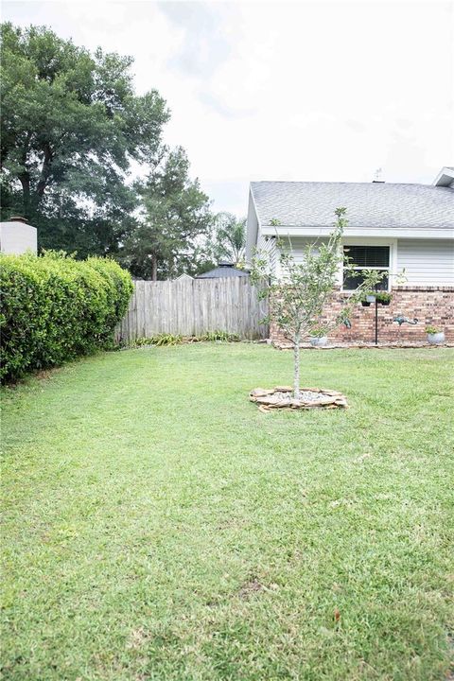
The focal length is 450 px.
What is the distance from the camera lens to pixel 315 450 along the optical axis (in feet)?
11.8

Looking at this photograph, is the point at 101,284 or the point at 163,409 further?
the point at 101,284

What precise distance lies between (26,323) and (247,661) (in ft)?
16.5

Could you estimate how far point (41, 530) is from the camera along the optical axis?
2.46m

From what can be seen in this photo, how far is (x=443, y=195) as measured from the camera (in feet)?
44.7

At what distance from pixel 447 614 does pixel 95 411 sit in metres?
3.73

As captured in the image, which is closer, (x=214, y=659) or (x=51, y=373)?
(x=214, y=659)

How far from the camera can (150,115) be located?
81.0 feet

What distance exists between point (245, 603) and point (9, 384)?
4875mm

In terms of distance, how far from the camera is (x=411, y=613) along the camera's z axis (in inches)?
71.2

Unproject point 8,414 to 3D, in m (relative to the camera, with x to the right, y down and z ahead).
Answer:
(-2.20, 0.75, 4.57)

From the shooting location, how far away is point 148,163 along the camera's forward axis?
28.3 metres

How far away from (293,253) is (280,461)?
27.7 ft

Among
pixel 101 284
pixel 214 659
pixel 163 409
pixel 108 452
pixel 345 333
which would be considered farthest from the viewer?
pixel 345 333

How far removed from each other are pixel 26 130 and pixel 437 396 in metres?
22.9

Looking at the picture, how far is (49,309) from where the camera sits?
20.7 feet

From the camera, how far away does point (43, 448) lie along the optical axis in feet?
12.0

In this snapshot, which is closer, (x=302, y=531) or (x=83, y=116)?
(x=302, y=531)

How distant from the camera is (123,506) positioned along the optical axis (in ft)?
8.87

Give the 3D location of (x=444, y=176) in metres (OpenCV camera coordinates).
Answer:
(6.86, -5.19, 14.34)

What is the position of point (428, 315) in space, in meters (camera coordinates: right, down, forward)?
(4.82, -0.60, 10.83)

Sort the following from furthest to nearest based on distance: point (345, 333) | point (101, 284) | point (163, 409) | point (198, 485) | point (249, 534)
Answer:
point (345, 333) > point (101, 284) > point (163, 409) > point (198, 485) > point (249, 534)

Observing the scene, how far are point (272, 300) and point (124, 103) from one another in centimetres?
2265
